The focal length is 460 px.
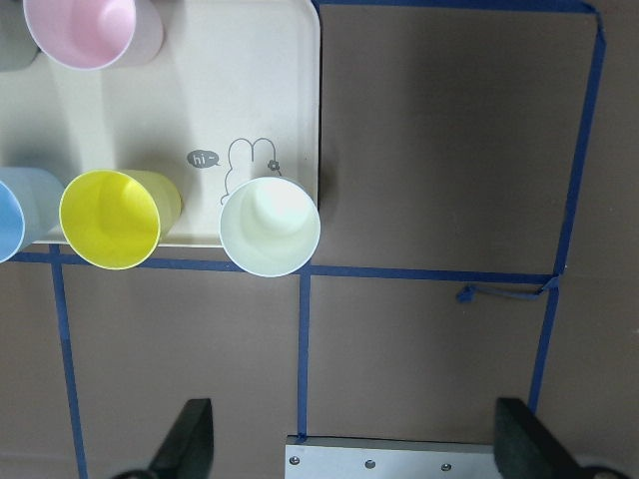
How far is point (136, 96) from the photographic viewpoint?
15.81 inches

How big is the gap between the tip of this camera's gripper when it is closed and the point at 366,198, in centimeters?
28.4

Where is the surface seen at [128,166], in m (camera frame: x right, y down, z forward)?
(-0.175, -0.068, 0.418)

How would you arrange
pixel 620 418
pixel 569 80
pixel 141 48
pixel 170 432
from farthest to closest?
1. pixel 620 418
2. pixel 569 80
3. pixel 141 48
4. pixel 170 432

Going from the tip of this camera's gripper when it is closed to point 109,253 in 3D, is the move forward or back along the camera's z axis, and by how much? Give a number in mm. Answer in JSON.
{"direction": "forward", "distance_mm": 211}

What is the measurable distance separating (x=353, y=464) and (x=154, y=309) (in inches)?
10.48

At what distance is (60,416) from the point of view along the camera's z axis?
0.494m

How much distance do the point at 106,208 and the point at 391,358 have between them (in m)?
0.303

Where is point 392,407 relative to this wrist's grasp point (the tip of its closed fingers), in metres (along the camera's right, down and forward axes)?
(0.062, 0.116, 0.324)

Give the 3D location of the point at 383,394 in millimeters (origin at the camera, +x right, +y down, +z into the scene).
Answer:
(64, 159, 480)

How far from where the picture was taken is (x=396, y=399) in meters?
0.481

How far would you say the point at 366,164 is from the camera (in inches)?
16.39

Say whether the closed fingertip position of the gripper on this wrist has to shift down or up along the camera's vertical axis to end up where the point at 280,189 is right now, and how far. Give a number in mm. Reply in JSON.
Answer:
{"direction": "up", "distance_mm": 105}

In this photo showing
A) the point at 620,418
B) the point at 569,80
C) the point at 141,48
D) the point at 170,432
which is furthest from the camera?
the point at 620,418

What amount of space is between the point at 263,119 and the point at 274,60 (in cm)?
4.9

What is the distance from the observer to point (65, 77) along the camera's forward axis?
398 millimetres

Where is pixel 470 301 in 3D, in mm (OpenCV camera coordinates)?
(145, 59, 451)

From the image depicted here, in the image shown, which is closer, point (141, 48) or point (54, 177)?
point (141, 48)

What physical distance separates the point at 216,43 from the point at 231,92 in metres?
0.041

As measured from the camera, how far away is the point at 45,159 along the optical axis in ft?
1.371

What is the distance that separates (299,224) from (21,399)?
1.166 feet

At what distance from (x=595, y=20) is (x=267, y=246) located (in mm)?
333

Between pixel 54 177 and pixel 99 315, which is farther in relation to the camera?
pixel 99 315

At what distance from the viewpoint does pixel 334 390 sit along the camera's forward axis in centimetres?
48.0

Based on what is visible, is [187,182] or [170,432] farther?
[187,182]

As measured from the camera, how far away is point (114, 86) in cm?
40.0

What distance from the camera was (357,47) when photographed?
39.0 centimetres
